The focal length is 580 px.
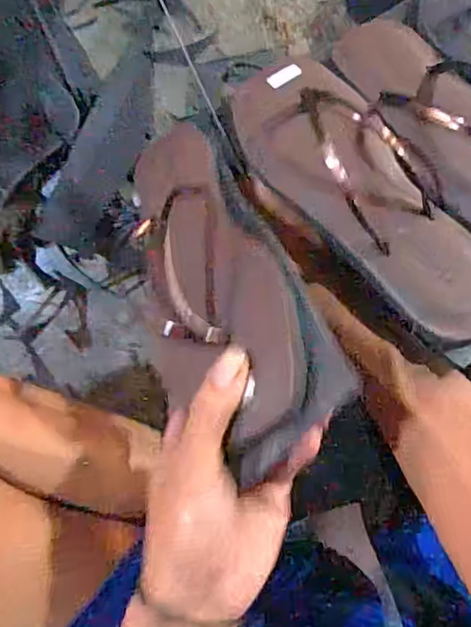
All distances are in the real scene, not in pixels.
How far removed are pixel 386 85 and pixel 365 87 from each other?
1.4cm

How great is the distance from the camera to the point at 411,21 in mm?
419

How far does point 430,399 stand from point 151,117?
0.370 metres

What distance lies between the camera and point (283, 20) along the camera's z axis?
1.745 ft

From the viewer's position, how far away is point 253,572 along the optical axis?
0.311 meters

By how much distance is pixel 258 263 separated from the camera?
37.3cm

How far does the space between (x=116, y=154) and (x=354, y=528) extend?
379 millimetres

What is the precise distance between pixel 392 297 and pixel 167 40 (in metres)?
0.357

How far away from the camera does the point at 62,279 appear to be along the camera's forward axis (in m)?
0.552

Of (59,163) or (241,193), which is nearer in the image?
(241,193)

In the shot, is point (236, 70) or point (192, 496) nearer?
point (192, 496)

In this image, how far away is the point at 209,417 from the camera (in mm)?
290

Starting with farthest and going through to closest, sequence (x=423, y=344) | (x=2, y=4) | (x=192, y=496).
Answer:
(x=2, y=4)
(x=423, y=344)
(x=192, y=496)

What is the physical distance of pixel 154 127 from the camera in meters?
0.542

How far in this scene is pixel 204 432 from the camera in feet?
0.950

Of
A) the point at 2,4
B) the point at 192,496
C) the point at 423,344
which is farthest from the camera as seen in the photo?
the point at 2,4

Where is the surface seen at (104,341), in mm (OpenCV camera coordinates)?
(-123, 24, 559)

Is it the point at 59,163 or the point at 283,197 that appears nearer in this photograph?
the point at 283,197

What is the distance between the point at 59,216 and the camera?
1.793ft

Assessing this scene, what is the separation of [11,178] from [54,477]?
0.285 metres

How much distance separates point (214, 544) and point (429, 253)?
19.9cm

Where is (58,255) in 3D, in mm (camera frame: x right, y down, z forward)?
(-167, -57, 552)

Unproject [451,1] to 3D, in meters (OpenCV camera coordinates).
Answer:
(0.167, -0.242, 0.418)
